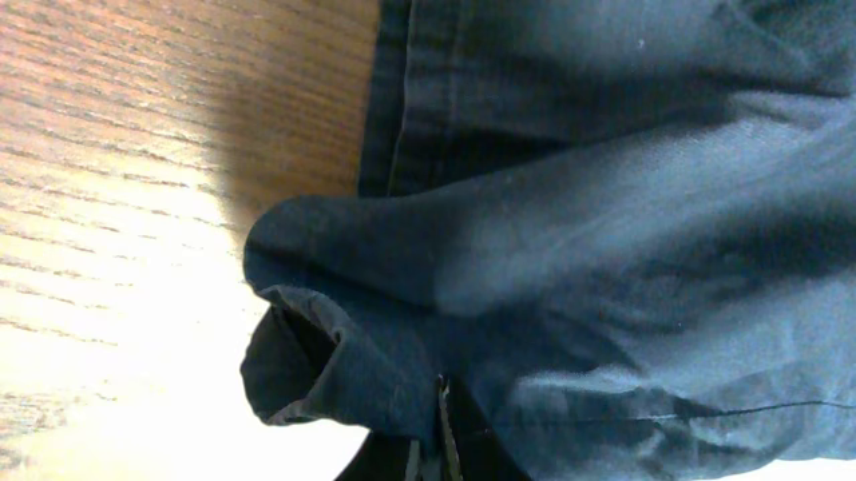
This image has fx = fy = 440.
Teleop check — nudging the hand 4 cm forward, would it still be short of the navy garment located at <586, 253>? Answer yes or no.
yes
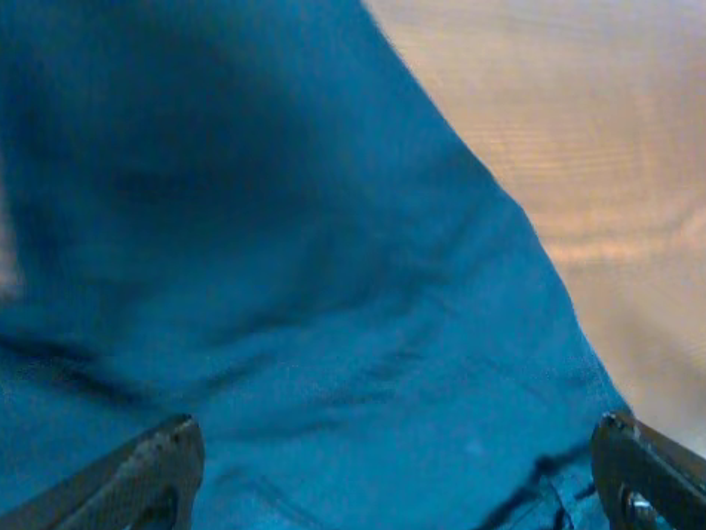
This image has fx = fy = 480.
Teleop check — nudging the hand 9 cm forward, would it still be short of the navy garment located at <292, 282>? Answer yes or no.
yes
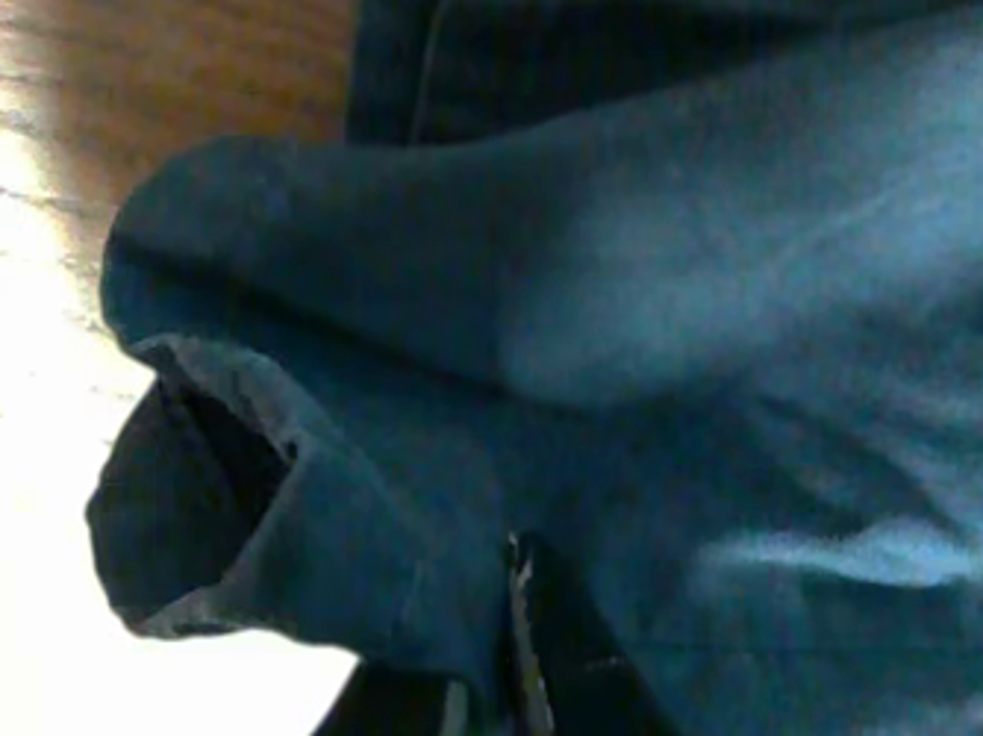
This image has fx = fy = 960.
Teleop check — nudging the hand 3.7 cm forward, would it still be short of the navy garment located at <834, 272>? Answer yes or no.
yes
